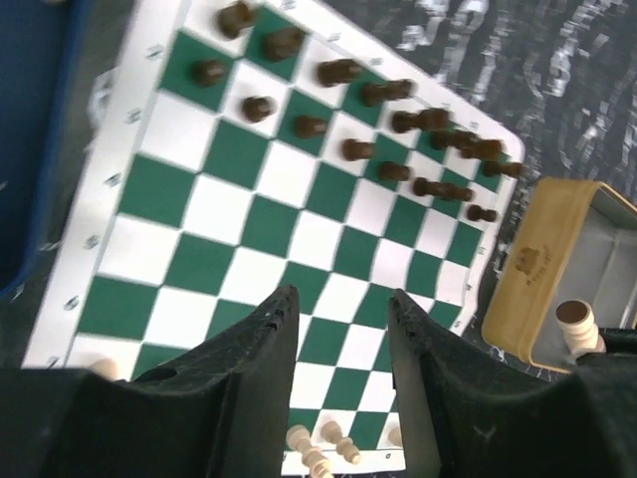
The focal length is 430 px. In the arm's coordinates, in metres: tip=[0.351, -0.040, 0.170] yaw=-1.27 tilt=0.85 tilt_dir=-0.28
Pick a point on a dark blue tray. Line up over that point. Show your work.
Dark blue tray: pixel (6, 40)
Going straight down, the gripper lands at: (218, 230)
Gap right in the image ≈ -0.096 m
Gap up in the image ≈ 0.101 m
Image right, in the arm's axes = (cos(yaw), sin(yaw)) = (cos(-1.27), sin(-1.27)) = (0.296, -0.955)
Image up, in the arm's axes = (-sin(yaw), cos(yaw)) = (0.955, 0.296)
Move = gap right · image right + gap up · image up = -0.096 · (0.296, -0.955) + 0.101 · (0.955, 0.296) = (0.068, 0.122) m
Goal = tip + move = (0.351, -0.040) + (0.068, 0.122) = (0.419, 0.082) m
Length of the move = √(0.068² + 0.122²) = 0.140 m
Lined up to begin with (within 0.02 m)? 0.140 ≥ 0.02, so no
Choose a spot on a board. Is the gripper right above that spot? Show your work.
Board: pixel (225, 209)
Going straight down, the gripper lands at: (218, 230)
Gap right in the image ≈ 0.005 m
Gap up in the image ≈ 0.013 m
Image right, in the arm's axes = (cos(yaw), sin(yaw)) = (cos(-1.27), sin(-1.27)) = (0.296, -0.955)
Image up, in the arm's axes = (-sin(yaw), cos(yaw)) = (0.955, 0.296)
Move = gap right · image right + gap up · image up = 0.005 · (0.296, -0.955) + 0.013 · (0.955, 0.296) = (0.014, -0.001) m
Goal = tip + move = (0.351, -0.040) + (0.014, -0.001) = (0.365, -0.041) m
Length of the move = √(0.014² + (-0.001)²) = 0.014 m
Lined up (within 0.02 m)? 0.014 < 0.02, so yes
